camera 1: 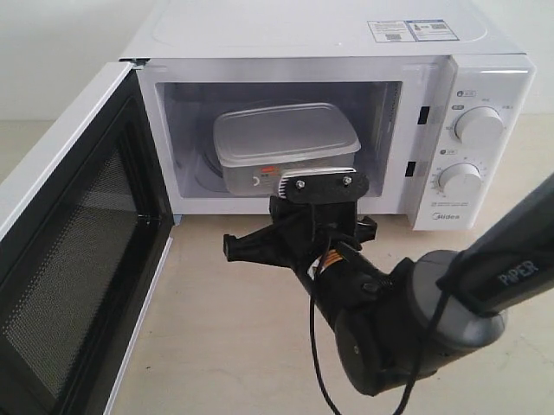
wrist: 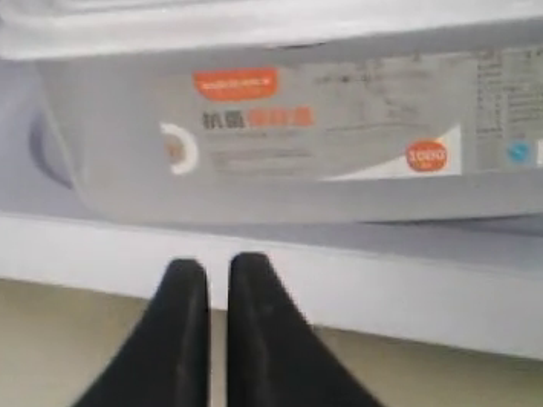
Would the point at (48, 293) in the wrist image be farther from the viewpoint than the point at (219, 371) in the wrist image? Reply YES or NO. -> YES
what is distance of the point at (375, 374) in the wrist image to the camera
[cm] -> 23.9
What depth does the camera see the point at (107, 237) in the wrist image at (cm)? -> 22.9
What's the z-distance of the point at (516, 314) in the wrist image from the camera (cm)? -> 19.9
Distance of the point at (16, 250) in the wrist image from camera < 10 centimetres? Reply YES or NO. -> NO
